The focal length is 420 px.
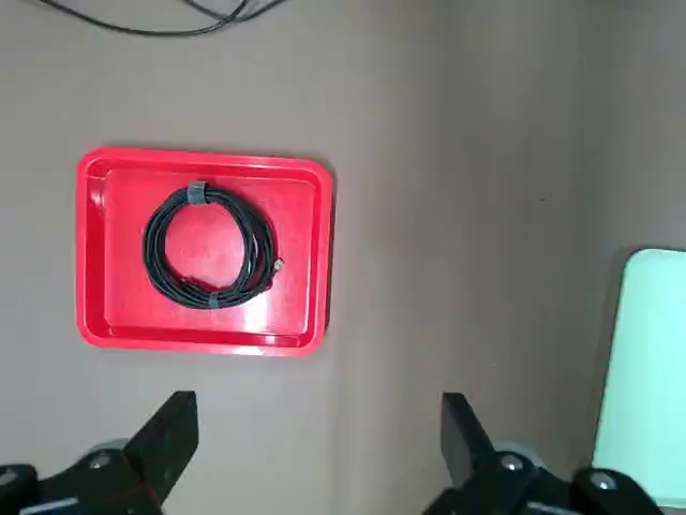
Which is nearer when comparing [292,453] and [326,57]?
[326,57]

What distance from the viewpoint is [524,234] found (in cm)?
58.9

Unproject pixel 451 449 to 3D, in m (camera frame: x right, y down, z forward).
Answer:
(0.032, 0.055, 0.124)

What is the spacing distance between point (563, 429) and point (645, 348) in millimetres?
170

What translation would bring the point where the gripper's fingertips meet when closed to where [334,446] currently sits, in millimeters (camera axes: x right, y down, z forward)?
(-6, 221, 457)

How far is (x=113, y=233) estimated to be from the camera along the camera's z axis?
0.580 metres

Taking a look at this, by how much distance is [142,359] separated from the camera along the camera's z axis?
0.597 m

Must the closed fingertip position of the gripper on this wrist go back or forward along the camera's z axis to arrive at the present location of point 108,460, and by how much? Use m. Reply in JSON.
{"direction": "back", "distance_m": 0.059}

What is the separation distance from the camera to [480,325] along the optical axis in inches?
23.62

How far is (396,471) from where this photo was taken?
619 mm

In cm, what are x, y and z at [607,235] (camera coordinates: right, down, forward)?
(37.6, -4.0, 59.1)

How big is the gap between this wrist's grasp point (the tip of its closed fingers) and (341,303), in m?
0.438

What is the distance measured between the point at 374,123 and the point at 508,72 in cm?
19.8

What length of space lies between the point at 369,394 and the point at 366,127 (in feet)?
1.247

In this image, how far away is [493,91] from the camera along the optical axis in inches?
22.47

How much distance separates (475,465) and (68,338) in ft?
2.143

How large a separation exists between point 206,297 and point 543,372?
0.498 m

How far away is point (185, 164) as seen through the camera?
0.548 metres

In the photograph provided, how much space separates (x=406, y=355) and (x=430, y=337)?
0.043 m

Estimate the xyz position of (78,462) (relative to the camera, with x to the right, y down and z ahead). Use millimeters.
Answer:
(-63, 47, 97)

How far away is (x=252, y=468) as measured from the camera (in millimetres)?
614

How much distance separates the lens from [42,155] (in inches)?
22.32

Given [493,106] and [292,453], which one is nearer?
[493,106]

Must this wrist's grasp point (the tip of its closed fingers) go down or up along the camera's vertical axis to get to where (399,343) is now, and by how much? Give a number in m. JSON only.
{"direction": "down", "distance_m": 0.065}

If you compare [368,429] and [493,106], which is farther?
[368,429]
